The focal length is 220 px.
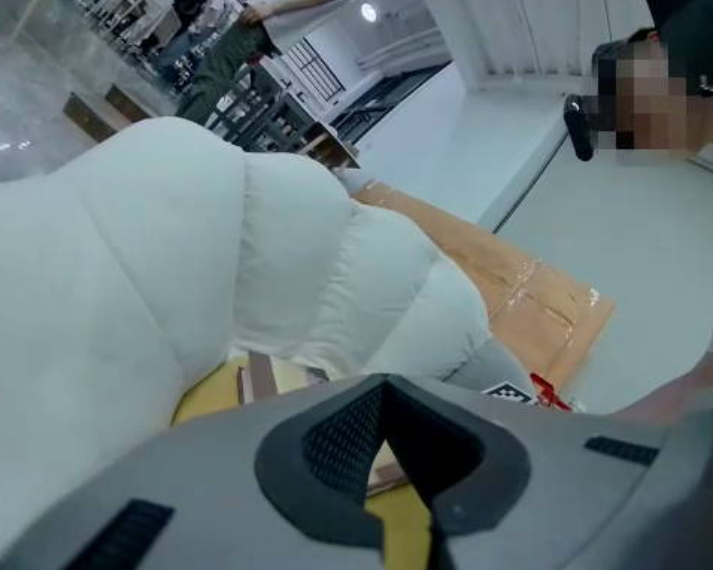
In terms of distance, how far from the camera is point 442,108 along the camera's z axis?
6.381ft

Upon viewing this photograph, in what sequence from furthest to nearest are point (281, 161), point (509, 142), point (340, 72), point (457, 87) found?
1. point (340, 72)
2. point (457, 87)
3. point (509, 142)
4. point (281, 161)

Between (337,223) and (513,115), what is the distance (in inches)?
81.27

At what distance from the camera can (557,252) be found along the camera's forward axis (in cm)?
95.9

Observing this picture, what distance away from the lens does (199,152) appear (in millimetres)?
190

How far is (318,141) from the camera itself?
171.1 centimetres

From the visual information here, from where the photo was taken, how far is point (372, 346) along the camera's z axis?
410 mm

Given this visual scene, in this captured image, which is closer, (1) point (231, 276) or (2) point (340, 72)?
(1) point (231, 276)

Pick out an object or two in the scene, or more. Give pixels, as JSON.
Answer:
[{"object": "book", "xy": [273, 373]}]

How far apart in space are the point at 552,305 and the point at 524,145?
3.914 feet

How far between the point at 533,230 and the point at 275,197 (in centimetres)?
144.0

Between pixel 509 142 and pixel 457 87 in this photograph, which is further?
pixel 457 87

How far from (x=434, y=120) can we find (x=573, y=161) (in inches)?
56.51

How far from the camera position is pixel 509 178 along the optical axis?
1125mm

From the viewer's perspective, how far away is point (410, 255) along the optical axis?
0.439 m

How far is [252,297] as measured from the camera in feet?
0.914

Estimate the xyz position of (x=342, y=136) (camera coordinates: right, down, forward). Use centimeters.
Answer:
(-35.8, -309.5, 415.3)

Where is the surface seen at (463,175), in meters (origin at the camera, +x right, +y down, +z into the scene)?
(0.743, -0.774, 1.362)
